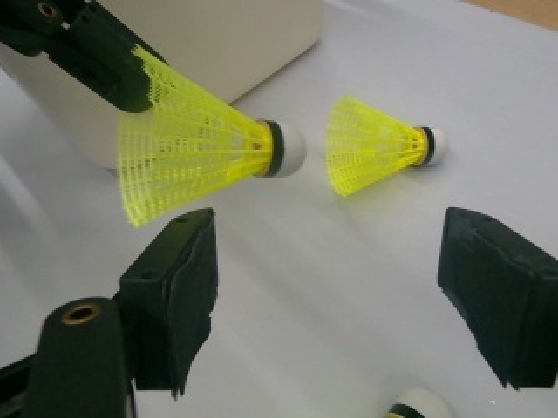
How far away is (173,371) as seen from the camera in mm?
70

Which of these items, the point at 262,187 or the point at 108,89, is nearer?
the point at 108,89

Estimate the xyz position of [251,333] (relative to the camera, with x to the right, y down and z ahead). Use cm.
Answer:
(-1.5, 7.0, 21.5)

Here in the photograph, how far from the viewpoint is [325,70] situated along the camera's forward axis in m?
0.338

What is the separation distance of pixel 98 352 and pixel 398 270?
0.641ft

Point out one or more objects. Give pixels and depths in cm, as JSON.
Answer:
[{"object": "held shuttlecock", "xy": [189, 152], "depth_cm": 14.8}]

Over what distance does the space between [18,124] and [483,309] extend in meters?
0.396

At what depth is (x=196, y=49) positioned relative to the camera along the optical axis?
260 millimetres

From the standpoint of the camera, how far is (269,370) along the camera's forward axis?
203 millimetres

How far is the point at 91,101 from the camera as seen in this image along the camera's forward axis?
0.236 m

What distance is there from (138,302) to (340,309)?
6.49 inches

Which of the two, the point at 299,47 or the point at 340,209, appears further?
the point at 299,47

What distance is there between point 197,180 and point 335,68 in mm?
234

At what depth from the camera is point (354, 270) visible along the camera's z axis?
0.228m

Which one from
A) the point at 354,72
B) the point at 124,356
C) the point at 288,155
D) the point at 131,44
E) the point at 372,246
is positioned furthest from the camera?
the point at 354,72

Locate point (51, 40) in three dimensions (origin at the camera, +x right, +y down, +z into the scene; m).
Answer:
(-0.077, -0.057, 0.132)

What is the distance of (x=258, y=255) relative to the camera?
0.242 metres

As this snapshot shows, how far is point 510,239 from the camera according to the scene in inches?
3.08
